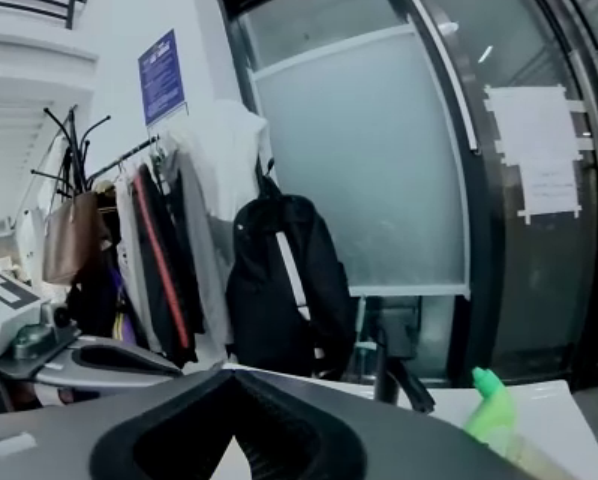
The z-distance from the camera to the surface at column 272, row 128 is 115.3 centimeters.
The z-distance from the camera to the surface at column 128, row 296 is 66.4 centimeters.
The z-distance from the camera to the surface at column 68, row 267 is 47.3 centimeters.
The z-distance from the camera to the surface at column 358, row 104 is 102.4 centimeters.
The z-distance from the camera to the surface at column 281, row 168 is 117.8 centimeters.
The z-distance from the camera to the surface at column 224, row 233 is 70.4 centimeters.
